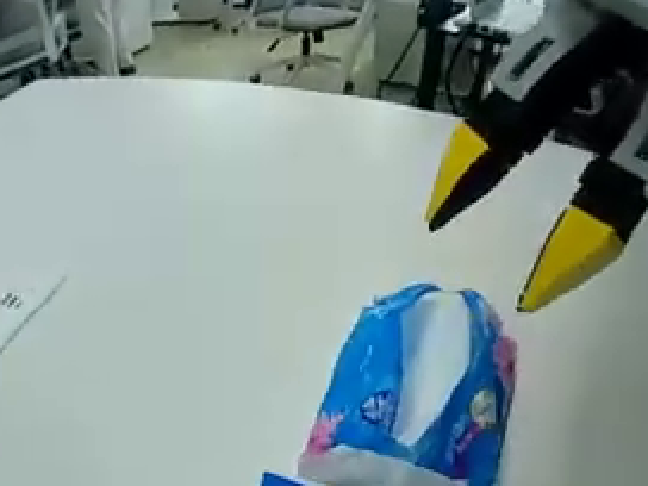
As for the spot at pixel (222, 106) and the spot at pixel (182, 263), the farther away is the spot at pixel (222, 106).
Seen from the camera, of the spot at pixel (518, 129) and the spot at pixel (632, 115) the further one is the spot at pixel (518, 129).
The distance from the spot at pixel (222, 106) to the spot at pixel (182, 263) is 334 mm.
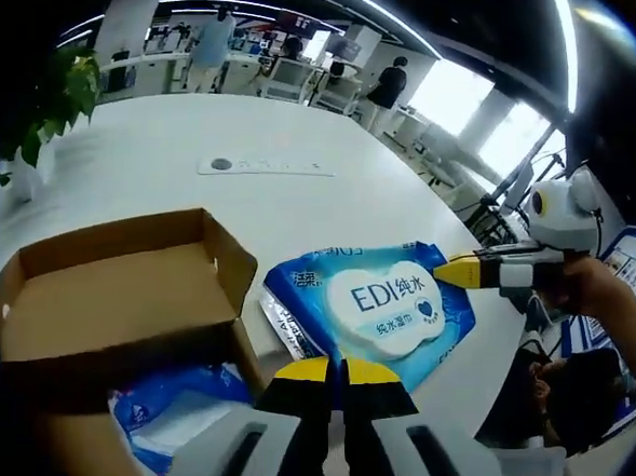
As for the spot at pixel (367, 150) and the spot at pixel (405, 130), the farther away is the spot at pixel (405, 130).
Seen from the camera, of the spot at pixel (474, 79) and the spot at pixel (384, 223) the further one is the spot at pixel (474, 79).
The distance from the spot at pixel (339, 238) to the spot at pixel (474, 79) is 5043 mm.
